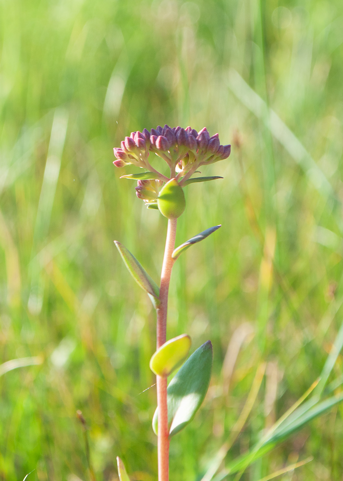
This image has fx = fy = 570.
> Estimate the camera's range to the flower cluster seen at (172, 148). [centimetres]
21.9 cm
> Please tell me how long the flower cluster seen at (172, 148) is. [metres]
0.045 m
